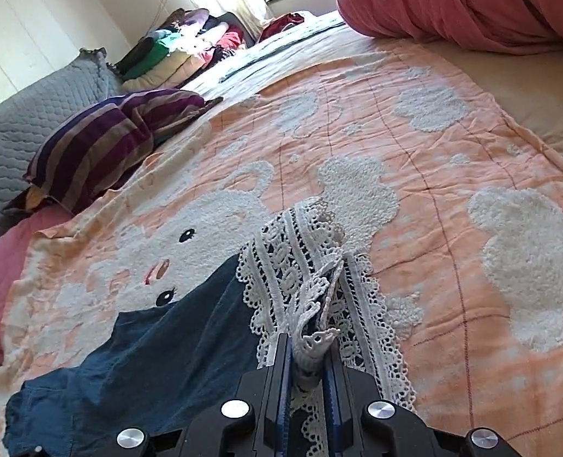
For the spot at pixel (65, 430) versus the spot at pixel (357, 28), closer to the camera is the spot at pixel (65, 430).
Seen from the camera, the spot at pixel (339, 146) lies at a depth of 440mm.
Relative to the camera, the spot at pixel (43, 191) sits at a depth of 787mm.
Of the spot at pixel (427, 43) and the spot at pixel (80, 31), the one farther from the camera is the spot at pixel (80, 31).
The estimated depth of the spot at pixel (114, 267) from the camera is 542mm.
